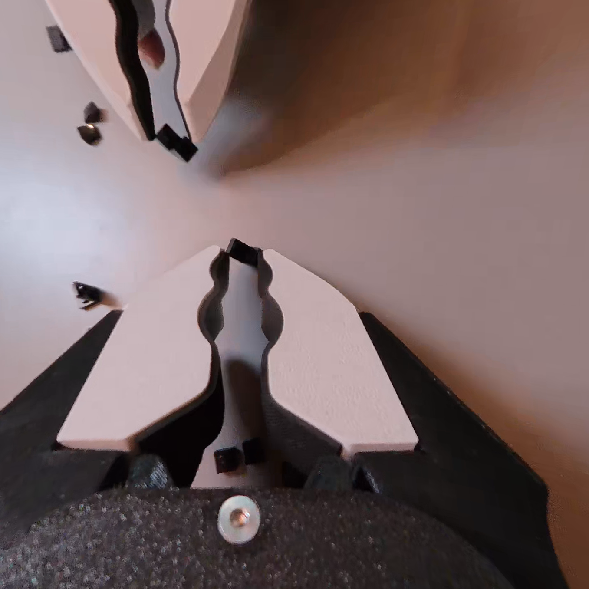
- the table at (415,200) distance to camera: 15.3 cm
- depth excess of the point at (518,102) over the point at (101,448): 9.8 cm
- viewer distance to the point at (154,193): 16.0 cm
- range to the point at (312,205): 15.6 cm
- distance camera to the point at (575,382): 14.1 cm
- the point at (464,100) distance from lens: 15.9 cm
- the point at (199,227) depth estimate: 15.7 cm
